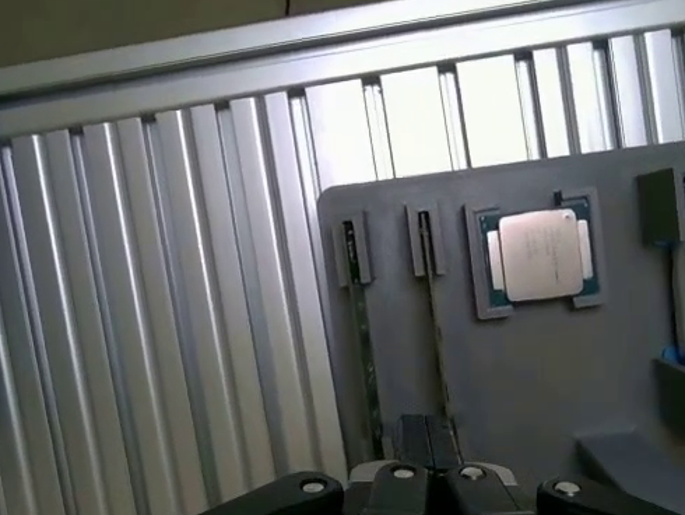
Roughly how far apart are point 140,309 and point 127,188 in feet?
0.216

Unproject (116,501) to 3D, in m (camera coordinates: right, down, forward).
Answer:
(-0.124, 0.134, 0.305)

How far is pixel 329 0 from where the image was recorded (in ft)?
3.719

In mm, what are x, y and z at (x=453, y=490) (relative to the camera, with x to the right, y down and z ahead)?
(21, 44, 101)

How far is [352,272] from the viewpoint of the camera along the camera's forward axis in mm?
263

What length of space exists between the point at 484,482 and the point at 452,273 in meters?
0.180

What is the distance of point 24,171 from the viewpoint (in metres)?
0.309

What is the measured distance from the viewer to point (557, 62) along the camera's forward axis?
280mm

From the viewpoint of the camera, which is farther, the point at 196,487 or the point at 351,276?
the point at 196,487

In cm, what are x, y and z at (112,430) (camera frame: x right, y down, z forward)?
(-12.5, 9.5, 30.5)

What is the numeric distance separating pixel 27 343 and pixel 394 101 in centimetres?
23.9

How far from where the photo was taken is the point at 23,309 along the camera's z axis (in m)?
0.310

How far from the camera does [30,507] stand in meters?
0.311

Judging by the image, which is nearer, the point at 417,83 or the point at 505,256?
the point at 505,256

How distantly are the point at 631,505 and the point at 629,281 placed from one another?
0.204 meters

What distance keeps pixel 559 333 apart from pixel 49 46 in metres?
1.279

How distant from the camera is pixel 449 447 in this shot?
0.420ft

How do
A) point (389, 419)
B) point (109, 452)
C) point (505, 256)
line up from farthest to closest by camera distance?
point (109, 452) > point (389, 419) > point (505, 256)

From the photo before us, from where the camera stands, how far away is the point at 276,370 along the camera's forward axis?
29.6 centimetres

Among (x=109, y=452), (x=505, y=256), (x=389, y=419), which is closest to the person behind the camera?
(x=505, y=256)

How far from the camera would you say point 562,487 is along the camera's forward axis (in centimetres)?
10.0

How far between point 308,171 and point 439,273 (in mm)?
91
